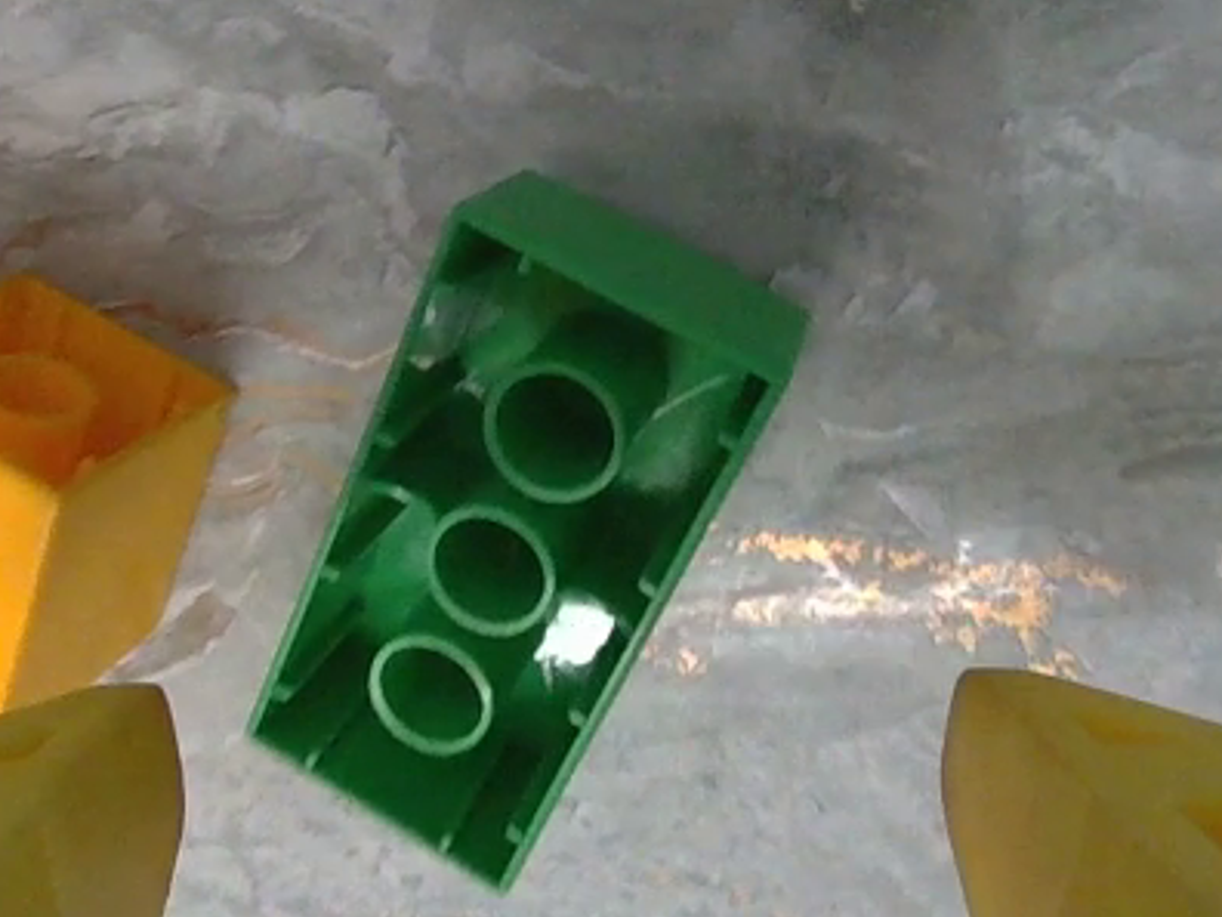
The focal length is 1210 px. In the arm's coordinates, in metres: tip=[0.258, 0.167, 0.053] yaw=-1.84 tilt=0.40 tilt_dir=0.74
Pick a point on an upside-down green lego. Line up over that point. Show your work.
Upside-down green lego: at (532, 514)
Spot straight below the gripper: (627, 630)
Offset right in the image ≈ -0.009 m
Offset up in the image ≈ 0.010 m
Image right, in the arm's axes = (cos(yaw), sin(yaw)) = (cos(-1.84), sin(-1.84)) = (-0.266, -0.964)
Image up, in the arm's axes = (-sin(yaw), cos(yaw)) = (0.964, -0.266)
Move = offset right · image right + offset up · image up = -0.009 · (-0.266, -0.964) + 0.010 · (0.964, -0.266) = (0.012, 0.006) m
Target = tip + move = (0.258, 0.167) + (0.012, 0.006) = (0.270, 0.173) m
Length of the move = √(0.012² + 0.006²) = 0.013 m
Already lined up (within 0.02 m)? 0.013 < 0.02, so yes
